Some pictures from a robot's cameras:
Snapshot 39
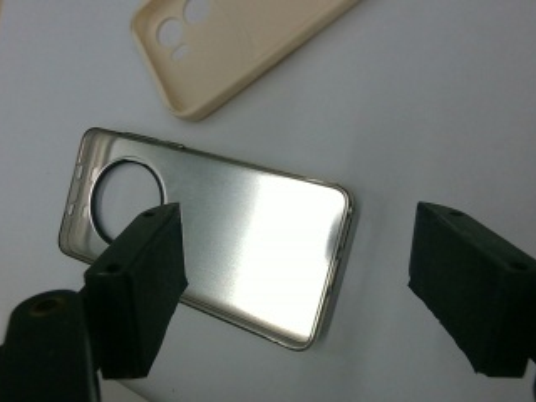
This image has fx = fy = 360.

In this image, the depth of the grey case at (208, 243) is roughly 20.4 cm.
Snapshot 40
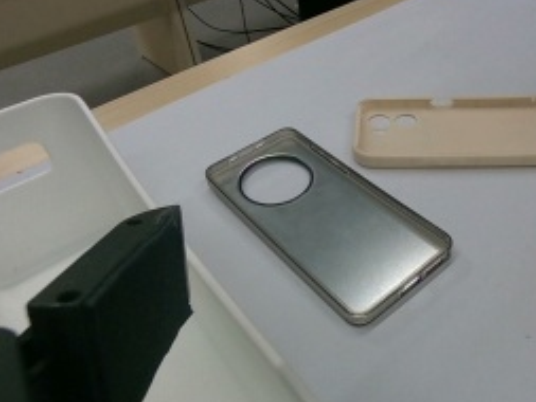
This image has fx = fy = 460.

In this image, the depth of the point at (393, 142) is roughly 34.7 cm.
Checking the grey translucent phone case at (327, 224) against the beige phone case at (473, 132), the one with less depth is the grey translucent phone case.
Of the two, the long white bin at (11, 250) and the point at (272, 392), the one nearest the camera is the point at (272, 392).
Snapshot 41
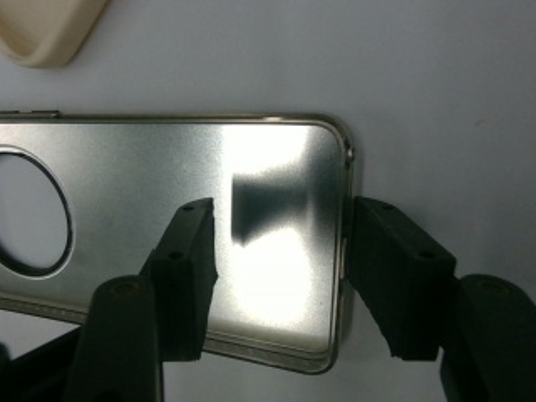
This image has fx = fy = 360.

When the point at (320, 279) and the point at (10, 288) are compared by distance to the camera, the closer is the point at (320, 279).
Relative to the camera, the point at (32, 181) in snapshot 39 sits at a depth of 26.6 cm.
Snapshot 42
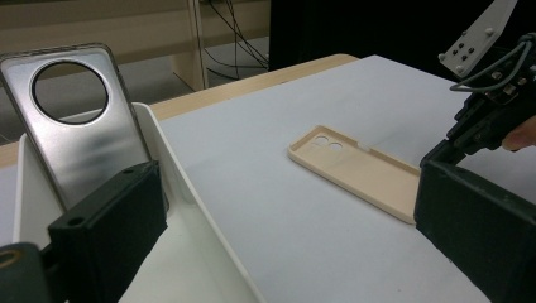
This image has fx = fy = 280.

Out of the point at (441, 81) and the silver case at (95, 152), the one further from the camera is the point at (441, 81).
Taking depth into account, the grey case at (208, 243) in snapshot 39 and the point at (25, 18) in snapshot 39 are 24.2 cm apart.
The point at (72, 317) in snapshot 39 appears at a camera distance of 6.1 cm.
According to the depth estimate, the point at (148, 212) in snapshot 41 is 13.3 cm from the camera.
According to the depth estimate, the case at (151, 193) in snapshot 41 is 13.0 cm from the camera.
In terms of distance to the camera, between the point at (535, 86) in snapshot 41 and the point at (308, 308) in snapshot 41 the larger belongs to the point at (308, 308) in snapshot 41.
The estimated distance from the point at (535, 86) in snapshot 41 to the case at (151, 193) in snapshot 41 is 11.7 cm.
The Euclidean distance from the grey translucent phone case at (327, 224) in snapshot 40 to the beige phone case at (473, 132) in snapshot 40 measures 14.9 cm.
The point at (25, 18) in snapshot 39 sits 28.4 cm from the camera.
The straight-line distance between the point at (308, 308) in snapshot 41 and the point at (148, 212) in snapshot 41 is 6.7 cm.
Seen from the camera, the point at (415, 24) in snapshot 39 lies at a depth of 17.1 cm.
